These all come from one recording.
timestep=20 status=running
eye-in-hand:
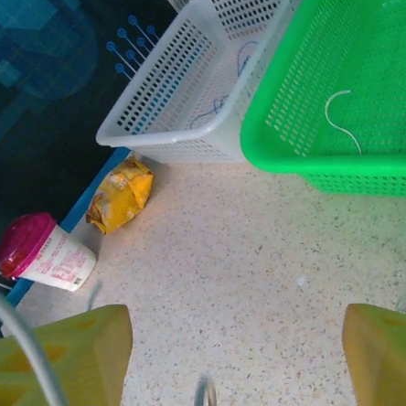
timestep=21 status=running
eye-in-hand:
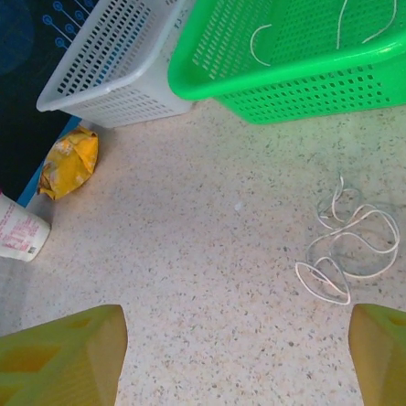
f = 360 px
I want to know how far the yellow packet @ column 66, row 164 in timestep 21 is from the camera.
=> Around 518 millimetres.
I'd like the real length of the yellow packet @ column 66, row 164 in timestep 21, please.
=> Maybe 115 millimetres.
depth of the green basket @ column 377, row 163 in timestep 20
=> Depth: 239 millimetres.
